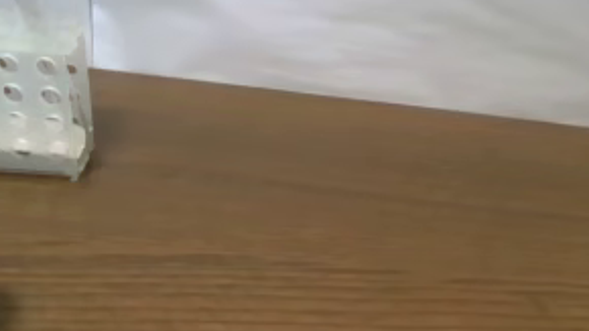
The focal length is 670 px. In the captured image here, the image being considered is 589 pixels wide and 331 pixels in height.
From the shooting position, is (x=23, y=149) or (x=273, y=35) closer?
(x=23, y=149)

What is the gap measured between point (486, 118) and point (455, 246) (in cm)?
23.1

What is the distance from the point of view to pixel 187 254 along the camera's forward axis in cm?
41.4

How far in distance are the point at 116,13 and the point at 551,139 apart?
408mm

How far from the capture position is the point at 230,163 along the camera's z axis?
1.691ft

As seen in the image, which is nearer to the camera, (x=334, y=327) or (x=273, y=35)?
(x=334, y=327)

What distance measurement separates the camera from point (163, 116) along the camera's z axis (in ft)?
1.883

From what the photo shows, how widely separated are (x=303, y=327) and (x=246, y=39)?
331mm

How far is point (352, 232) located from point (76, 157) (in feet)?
0.634

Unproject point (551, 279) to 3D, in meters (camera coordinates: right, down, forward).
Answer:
(0.168, 0.074, 0.413)

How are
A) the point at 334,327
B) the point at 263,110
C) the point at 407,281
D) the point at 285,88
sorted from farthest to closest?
the point at 285,88, the point at 263,110, the point at 407,281, the point at 334,327

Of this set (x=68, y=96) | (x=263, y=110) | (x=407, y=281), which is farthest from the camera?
(x=263, y=110)

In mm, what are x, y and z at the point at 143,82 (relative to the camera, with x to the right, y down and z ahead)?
(-133, -74, 632)

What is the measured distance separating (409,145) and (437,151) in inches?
0.99

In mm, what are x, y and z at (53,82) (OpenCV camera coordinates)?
(-149, -51, 449)

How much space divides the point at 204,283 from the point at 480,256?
18.0 centimetres

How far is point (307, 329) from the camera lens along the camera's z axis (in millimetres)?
361

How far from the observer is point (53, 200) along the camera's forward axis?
455mm

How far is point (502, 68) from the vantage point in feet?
2.021

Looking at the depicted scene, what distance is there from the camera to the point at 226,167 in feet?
1.669

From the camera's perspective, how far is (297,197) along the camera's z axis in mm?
479

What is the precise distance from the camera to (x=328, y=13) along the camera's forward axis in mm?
606

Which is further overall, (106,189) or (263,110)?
(263,110)
